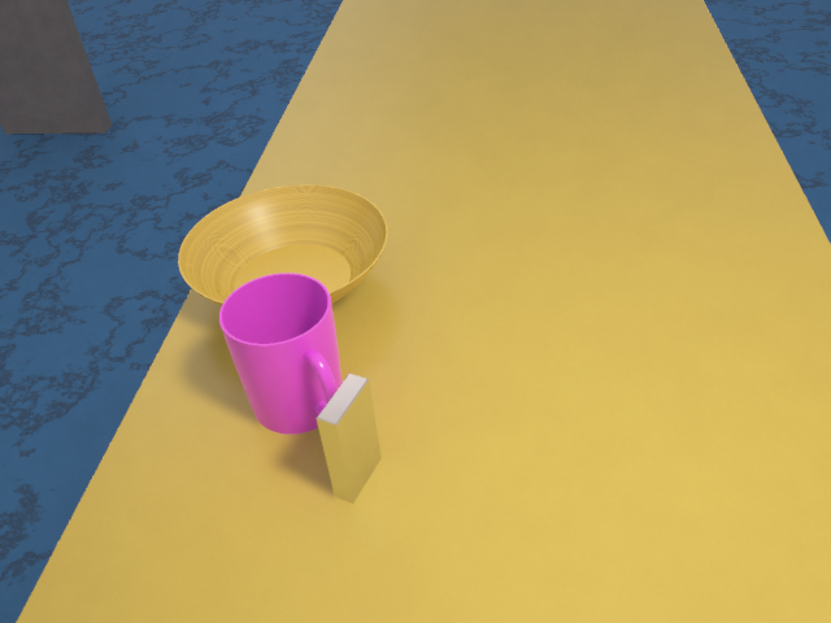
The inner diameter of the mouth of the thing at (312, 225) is 19.0cm.
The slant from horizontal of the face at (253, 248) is 43°.
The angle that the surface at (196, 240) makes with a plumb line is 31°.
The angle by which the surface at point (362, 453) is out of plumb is 0°.
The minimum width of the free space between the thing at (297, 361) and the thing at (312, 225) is 1.8cm.
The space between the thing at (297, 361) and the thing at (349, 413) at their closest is 1.4cm.
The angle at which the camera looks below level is 41°.
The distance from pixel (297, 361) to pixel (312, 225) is 26.5cm.
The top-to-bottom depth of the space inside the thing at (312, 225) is 4.6cm.
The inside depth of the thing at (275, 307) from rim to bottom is 9.6cm.
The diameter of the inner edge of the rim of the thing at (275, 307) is 7.7cm.
